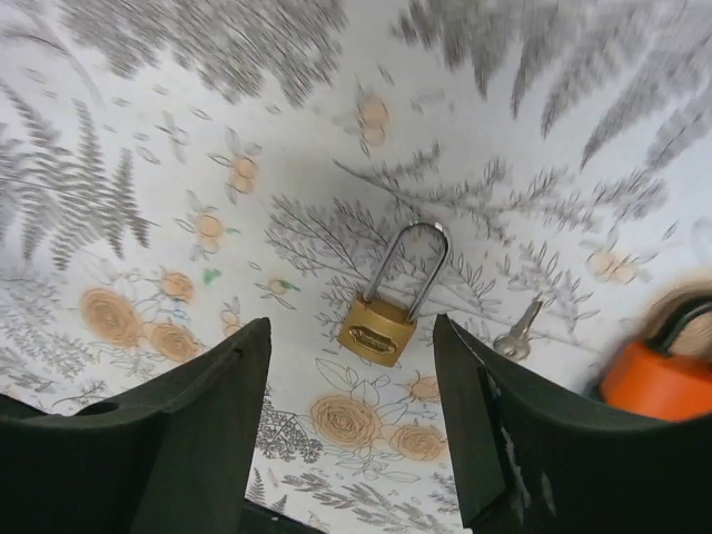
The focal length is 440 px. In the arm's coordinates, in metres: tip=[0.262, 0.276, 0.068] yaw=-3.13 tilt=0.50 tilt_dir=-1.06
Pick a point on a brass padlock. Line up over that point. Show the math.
Brass padlock: at (376, 330)
Where the gripper would land: (382, 267)
Gap right in the picture ≈ 0.000 m
Gap up in the picture ≈ -0.026 m
Picture right, in the arm's axes = (cos(yaw), sin(yaw)) = (cos(-3.13), sin(-3.13)) = (-1.000, -0.012)
Picture up, in the arm's axes = (-sin(yaw), cos(yaw)) = (0.012, -1.000)
Move = gap right × picture right + gap up × picture up = 0.000 × (-1.000, -0.012) + (-0.026) × (0.012, -1.000) = (0.000, 0.026) m
New position = tip + move = (0.262, 0.276) + (0.000, 0.026) = (0.262, 0.302) m
Distance to move = √(0.000² + 0.026²) = 0.026 m
Already lined up (within 0.02 m)? 0.026 ≥ 0.02, so no
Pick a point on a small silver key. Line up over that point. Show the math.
Small silver key: at (513, 345)
Where the gripper would land: (382, 267)
Gap right in the picture ≈ 0.061 m
Gap up in the picture ≈ -0.033 m
Picture right, in the arm's axes = (cos(yaw), sin(yaw)) = (cos(-3.13), sin(-3.13)) = (-1.000, -0.012)
Picture up, in the arm's axes = (-sin(yaw), cos(yaw)) = (0.012, -1.000)
Move = gap right × picture right + gap up × picture up = 0.061 × (-1.000, -0.012) + (-0.033) × (0.012, -1.000) = (-0.061, 0.032) m
New position = tip + move = (0.262, 0.276) + (-0.061, 0.032) = (0.201, 0.308) m
Distance to move = √((-0.061)² + 0.032²) = 0.069 m
Already lined up (within 0.02 m)? 0.069 ≥ 0.02, so no
